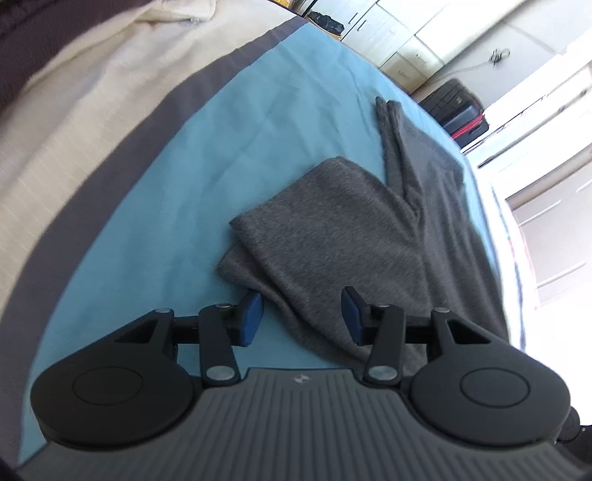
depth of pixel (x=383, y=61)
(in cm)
159.5 cm.
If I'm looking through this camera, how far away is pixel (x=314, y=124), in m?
0.267 m.
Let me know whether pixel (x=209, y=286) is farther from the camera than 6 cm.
Yep.
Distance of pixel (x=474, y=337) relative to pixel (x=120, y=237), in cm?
16.1 cm.
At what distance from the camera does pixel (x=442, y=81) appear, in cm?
154.7 cm.
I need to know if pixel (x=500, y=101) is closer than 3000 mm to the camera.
Yep.
